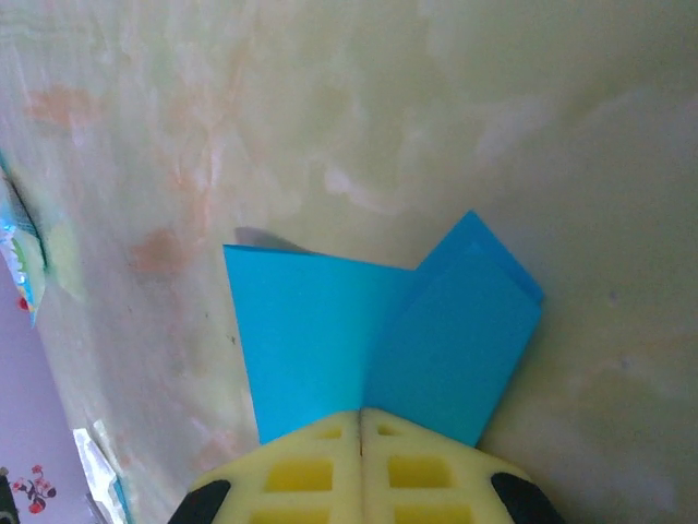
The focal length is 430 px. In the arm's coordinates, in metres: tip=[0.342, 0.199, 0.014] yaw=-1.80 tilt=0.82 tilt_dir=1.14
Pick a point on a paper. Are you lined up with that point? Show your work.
Paper: pixel (316, 328)
Where the gripper would land if lowered straight down: (369, 422)
Gap right in the picture ≈ -0.012 m
Gap up in the picture ≈ 0.021 m
Picture right, in the arm's axes = (cos(yaw), sin(yaw)) = (cos(-1.80), sin(-1.80)) = (-0.227, -0.974)
Picture up, in the arm's axes = (-sin(yaw), cos(yaw)) = (0.974, -0.227)
Move = gap right × picture right + gap up × picture up = -0.012 × (-0.227, -0.974) + 0.021 × (0.974, -0.227) = (0.023, 0.007) m
Target = tip + move = (0.342, 0.199) + (0.023, 0.007) = (0.365, 0.206) m
Length of the move = √(0.023² + 0.007²) = 0.024 m
Lined up (within 0.02 m)? 0.024 ≥ 0.02, so no
